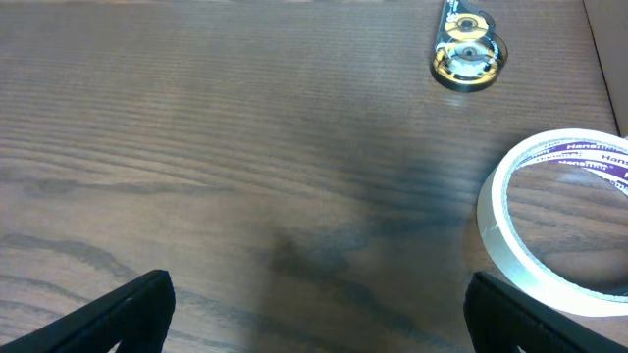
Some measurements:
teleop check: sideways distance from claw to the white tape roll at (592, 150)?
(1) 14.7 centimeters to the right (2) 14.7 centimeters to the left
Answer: 1
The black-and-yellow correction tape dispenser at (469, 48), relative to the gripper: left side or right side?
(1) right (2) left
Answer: 1
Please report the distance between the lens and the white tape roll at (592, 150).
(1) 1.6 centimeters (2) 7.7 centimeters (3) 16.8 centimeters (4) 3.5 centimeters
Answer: 3
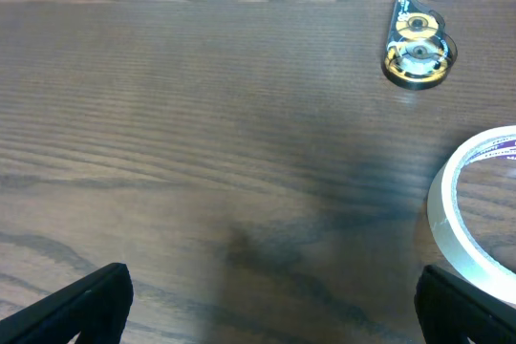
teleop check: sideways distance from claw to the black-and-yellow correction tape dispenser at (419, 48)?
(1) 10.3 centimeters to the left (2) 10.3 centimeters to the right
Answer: 2
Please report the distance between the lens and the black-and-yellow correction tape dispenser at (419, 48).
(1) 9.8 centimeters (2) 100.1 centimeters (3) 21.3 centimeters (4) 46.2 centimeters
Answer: 3
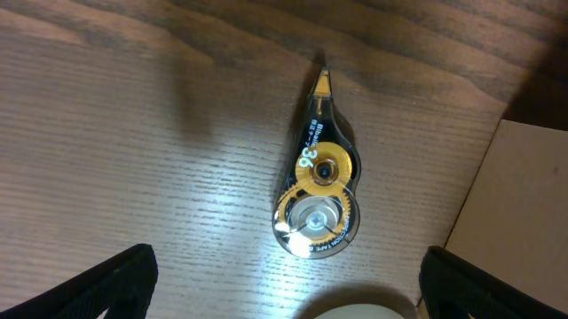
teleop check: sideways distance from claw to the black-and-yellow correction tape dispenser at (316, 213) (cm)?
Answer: 1.6 centimeters to the right
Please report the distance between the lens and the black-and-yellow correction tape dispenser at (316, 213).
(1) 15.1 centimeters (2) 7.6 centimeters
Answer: 1
